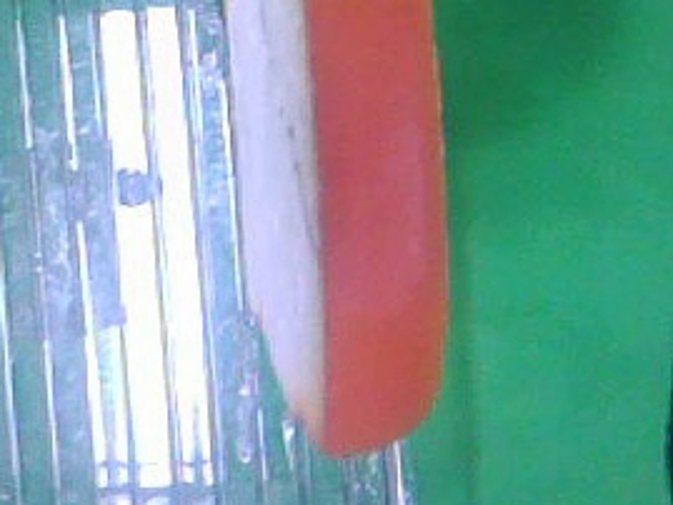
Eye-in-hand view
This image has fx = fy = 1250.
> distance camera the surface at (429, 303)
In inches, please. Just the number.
7.6
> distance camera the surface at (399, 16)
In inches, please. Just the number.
7.2
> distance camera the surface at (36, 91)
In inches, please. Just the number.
12.7
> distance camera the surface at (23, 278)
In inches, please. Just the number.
13.1
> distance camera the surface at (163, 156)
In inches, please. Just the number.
12.7
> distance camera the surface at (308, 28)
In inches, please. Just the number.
7.3
